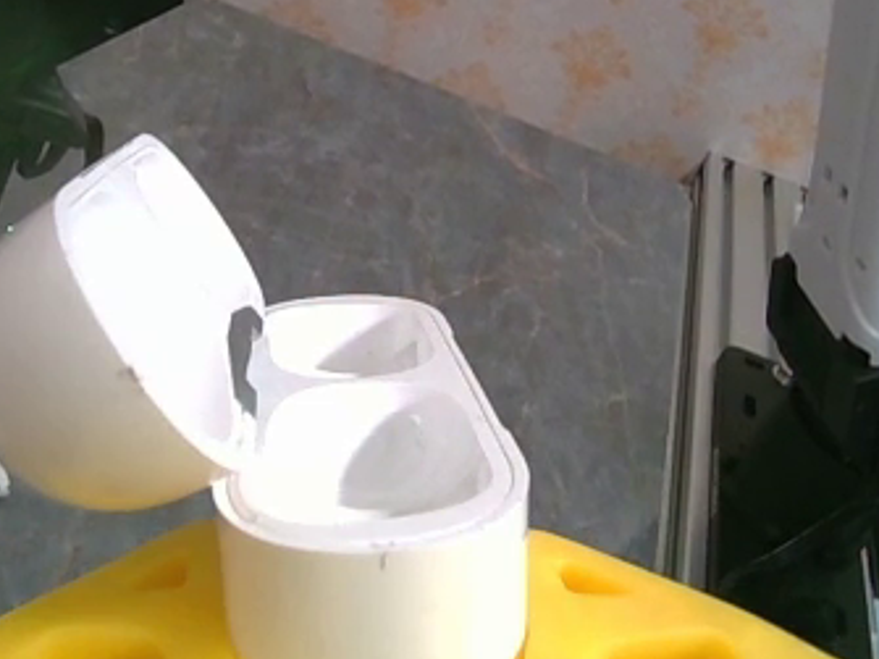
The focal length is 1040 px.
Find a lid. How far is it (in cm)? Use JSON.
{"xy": [106, 324], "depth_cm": 5.8}
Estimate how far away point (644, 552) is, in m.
0.451
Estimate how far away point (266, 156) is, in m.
0.601
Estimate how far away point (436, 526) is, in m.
0.063
